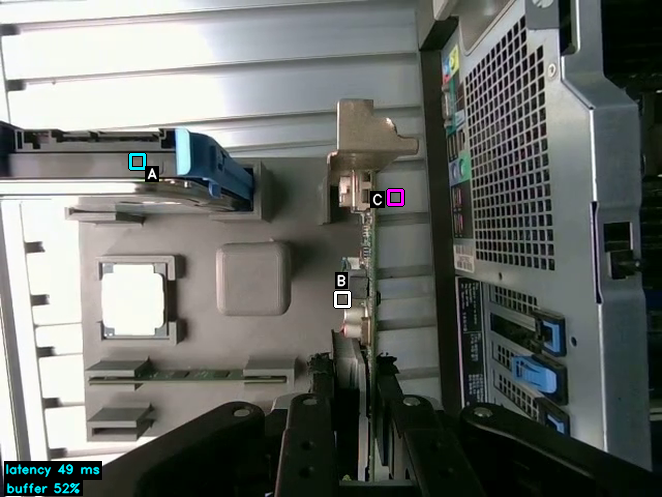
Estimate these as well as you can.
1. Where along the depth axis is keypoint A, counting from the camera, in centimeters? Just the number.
15.0
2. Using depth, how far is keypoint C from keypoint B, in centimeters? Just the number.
8.6
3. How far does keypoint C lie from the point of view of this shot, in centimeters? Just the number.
30.6
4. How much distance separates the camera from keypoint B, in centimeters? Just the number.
30.5
